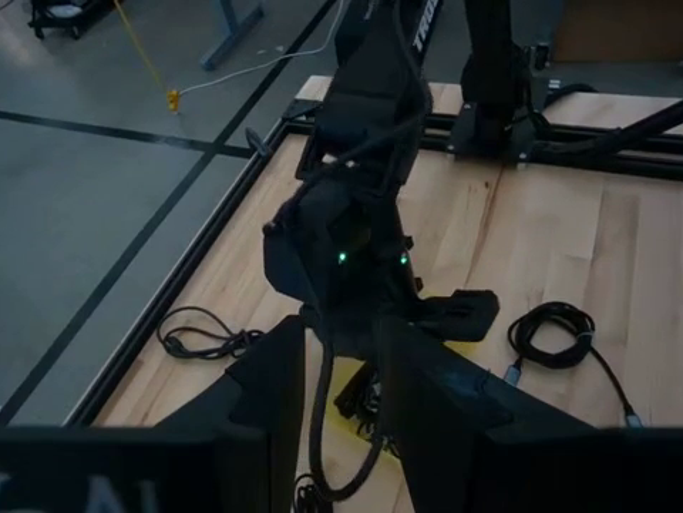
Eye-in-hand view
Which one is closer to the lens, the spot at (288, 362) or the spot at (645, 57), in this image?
The closer one is the spot at (288, 362).
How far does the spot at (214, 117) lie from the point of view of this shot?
I'd say 2.47 m.
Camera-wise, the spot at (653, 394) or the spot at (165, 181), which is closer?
Looks like the spot at (653, 394).
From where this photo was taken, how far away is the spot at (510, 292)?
I'd estimate 0.60 m.
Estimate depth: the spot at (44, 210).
The spot at (44, 210) sits about 2.22 m away.
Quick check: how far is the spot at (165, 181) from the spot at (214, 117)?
The distance is about 0.50 m.
